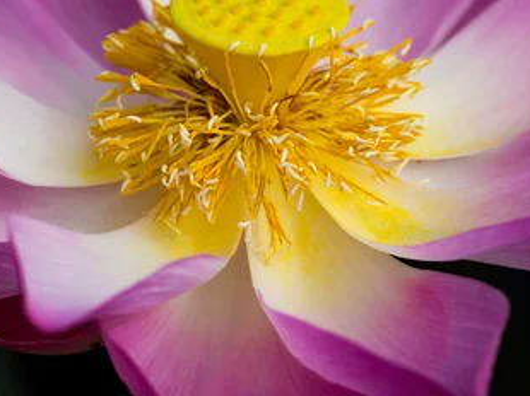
If I'm looking through this camera, how far away is the yellow seed pod seen at <259, 23> in cm? Round it. Spell it out. -> thirty-seven centimetres
